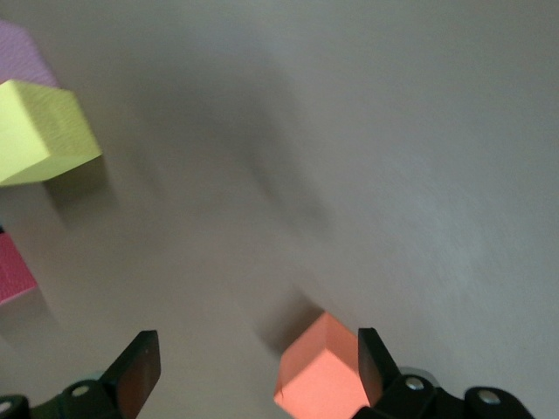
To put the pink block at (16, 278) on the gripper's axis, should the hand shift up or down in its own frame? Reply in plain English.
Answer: Shift down.
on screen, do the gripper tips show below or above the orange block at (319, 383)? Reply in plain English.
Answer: In the camera image, the gripper tips are above the orange block at (319, 383).
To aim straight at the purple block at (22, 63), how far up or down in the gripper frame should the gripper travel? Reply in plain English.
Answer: Move 16.4 cm up.
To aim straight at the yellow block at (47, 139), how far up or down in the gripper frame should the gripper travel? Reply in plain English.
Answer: Move 10.3 cm up.
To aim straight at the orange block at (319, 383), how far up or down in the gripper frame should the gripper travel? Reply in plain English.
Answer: Move 7.8 cm down.
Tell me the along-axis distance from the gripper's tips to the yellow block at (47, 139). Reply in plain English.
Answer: 10.0 cm along the approach axis.
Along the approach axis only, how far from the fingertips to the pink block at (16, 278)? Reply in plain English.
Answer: Around 15.3 cm forward.
